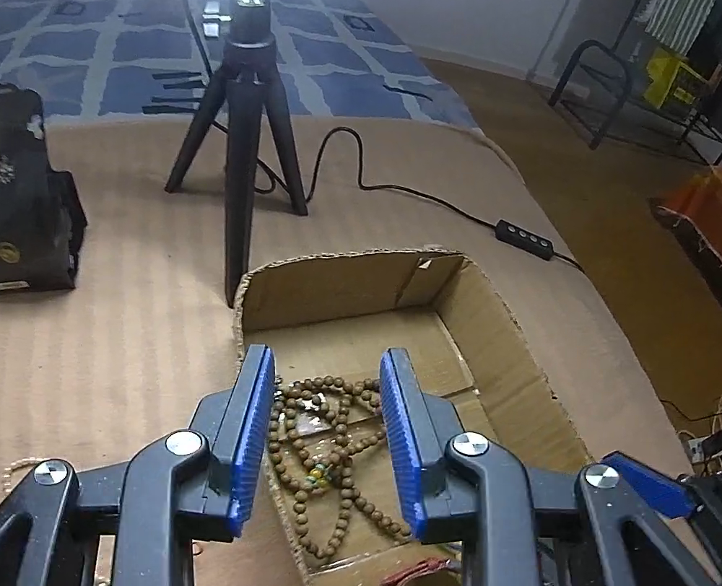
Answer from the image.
The estimated depth of the surface at x=302, y=308 from the camera is 28.8 centimeters.
The direct distance between the surface at x=297, y=379 and the surface at x=302, y=308 works out to 4.7 centimeters.
Of the surface at x=297, y=379 and the surface at x=450, y=434, the more distant from the viewpoint is the surface at x=297, y=379.
The surface at x=407, y=396 appears at a camera distance of 10.1 centimeters.
The image puts the surface at x=50, y=6 at a depth of 54.2 centimeters.
From the surface at x=605, y=293 to the surface at x=407, y=396 it is 108.4 centimeters.
The estimated distance from the surface at x=450, y=434 to the surface at x=123, y=536 is 6.5 centimeters.
In the depth comparison of the surface at x=605, y=293 and the surface at x=123, y=536, the closer one is the surface at x=123, y=536.
